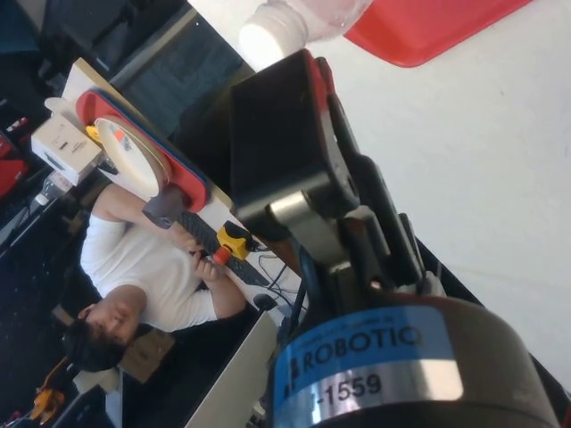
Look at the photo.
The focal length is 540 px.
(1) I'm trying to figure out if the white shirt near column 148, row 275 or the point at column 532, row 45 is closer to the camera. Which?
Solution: point at column 532, row 45
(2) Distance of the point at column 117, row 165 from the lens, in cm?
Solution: 142.3
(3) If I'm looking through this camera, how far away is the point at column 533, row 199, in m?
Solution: 0.608
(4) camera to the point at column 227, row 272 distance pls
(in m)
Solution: 1.844
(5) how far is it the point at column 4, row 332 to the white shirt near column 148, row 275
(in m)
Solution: 2.735
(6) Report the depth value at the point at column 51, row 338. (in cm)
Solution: 413.7
